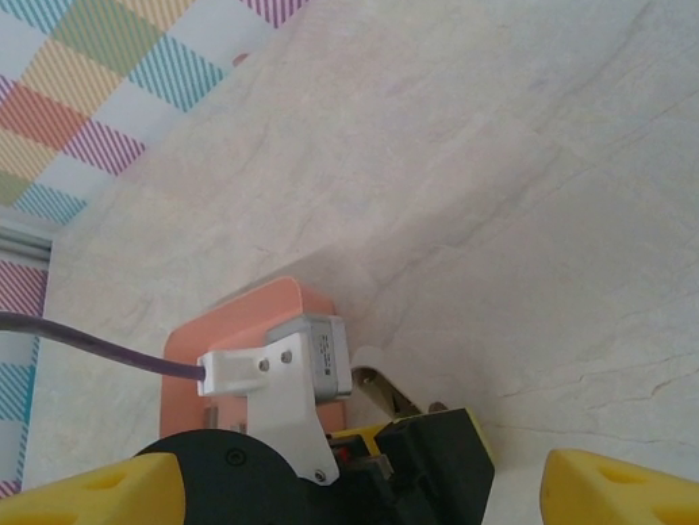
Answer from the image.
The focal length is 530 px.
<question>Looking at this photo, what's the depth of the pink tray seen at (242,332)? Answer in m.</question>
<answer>0.479</answer>
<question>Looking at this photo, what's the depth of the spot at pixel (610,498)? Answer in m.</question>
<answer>0.069</answer>
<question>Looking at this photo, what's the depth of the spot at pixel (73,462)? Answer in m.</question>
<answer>0.635</answer>
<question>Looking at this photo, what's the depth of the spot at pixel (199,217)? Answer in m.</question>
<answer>0.592</answer>
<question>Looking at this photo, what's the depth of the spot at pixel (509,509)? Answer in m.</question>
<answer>0.288</answer>
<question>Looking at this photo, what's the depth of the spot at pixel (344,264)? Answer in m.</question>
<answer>0.424</answer>
